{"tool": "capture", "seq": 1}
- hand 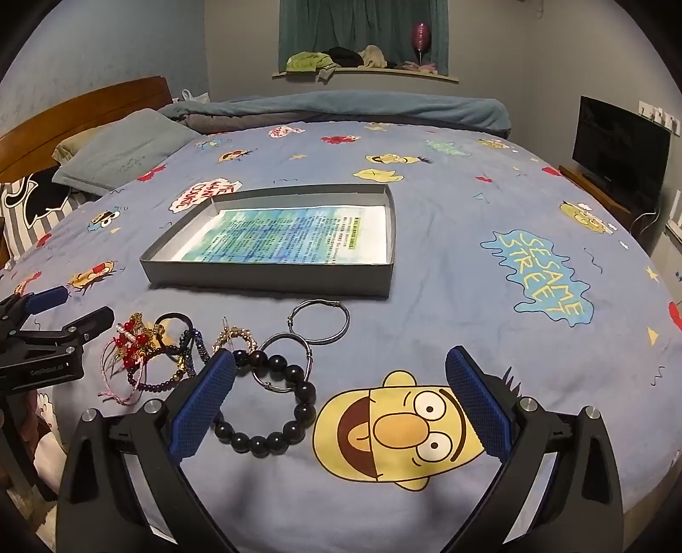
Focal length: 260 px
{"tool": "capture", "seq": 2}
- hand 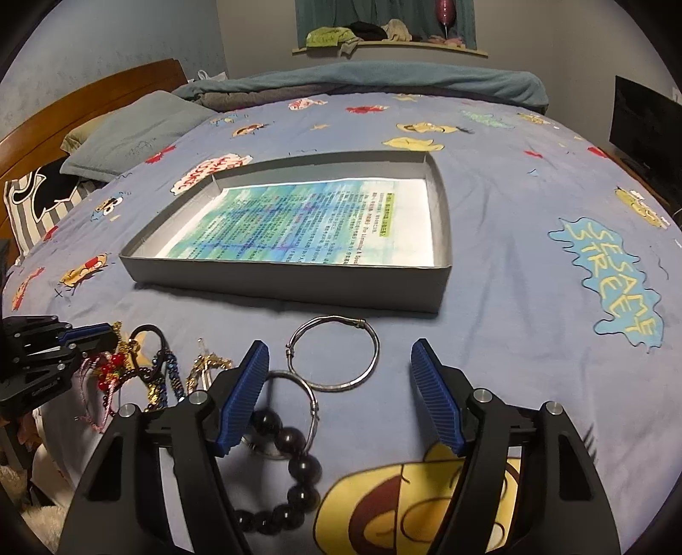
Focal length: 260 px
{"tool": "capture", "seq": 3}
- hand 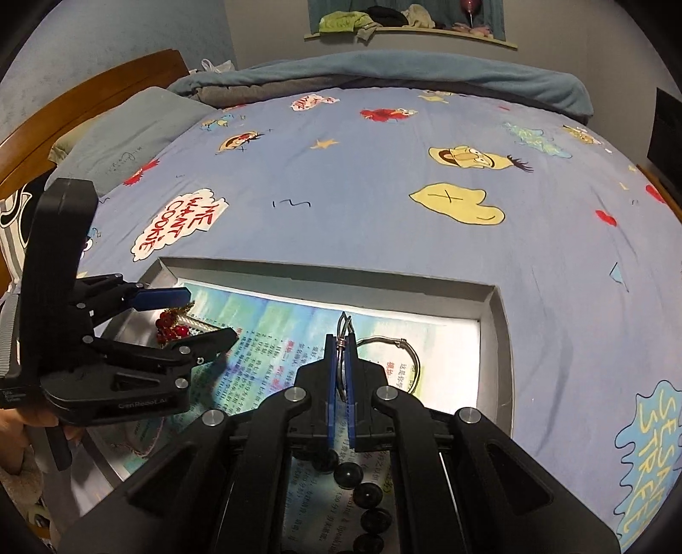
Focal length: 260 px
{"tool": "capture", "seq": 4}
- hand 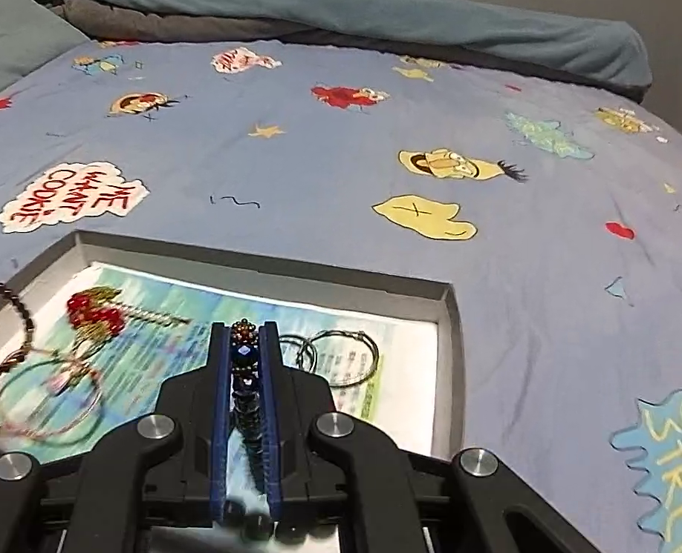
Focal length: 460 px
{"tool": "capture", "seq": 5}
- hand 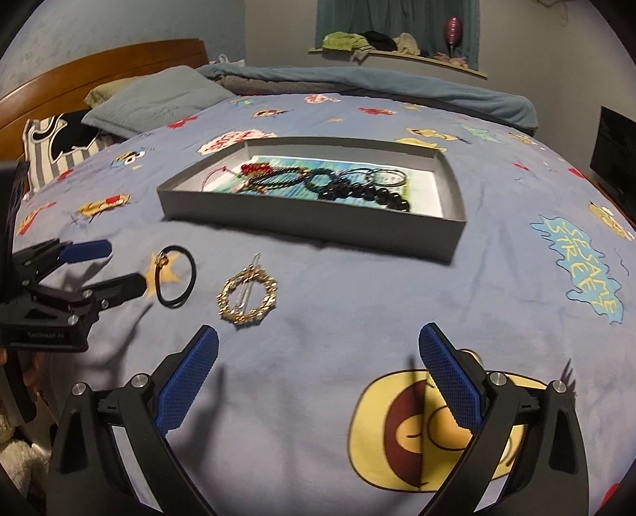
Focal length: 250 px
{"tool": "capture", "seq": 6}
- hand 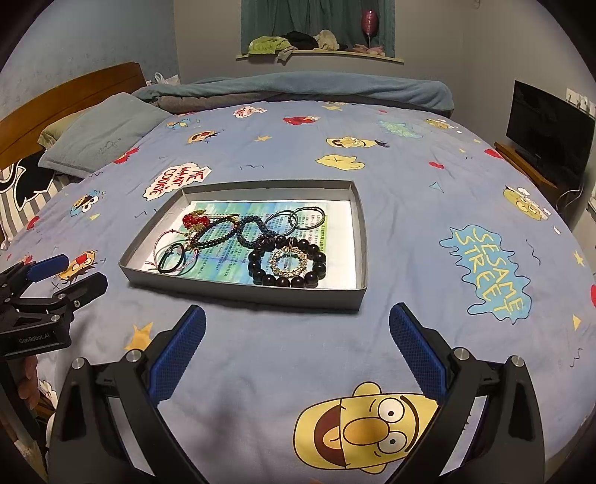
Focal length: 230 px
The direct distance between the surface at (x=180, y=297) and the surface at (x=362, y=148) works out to 19 in.
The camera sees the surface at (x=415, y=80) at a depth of 33 in.
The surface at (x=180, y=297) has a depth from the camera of 9 in.
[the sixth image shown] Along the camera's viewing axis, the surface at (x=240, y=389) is 6 in out.
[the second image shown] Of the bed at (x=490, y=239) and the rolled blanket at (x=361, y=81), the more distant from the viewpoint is the rolled blanket.
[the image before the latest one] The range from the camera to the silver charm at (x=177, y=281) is 7 in.
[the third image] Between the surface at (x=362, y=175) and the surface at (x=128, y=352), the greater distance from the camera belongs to the surface at (x=362, y=175).
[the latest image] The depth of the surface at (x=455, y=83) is 58 in.
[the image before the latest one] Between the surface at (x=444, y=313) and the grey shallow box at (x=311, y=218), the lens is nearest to the surface at (x=444, y=313).
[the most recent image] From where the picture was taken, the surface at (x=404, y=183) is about 15 in away.
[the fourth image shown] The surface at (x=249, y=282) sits 12 in from the camera.
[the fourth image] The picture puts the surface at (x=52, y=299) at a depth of 12 in.
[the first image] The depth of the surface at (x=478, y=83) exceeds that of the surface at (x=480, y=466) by 57 in.
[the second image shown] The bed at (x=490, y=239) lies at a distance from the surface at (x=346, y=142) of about 12 in.
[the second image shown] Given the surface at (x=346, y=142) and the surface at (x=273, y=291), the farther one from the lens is the surface at (x=346, y=142).
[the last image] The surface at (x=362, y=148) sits 20 in from the camera.
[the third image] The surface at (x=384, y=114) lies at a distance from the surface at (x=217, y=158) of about 15 in.
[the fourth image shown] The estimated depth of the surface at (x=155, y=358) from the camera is 11 in.
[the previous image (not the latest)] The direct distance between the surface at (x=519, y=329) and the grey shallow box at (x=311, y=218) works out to 7 in.
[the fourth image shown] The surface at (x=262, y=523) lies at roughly 7 in from the camera.
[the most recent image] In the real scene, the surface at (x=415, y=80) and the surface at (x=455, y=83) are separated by 57 in, point to point.
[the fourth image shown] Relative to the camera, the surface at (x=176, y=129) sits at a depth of 22 in.
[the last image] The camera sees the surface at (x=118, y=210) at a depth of 15 in.
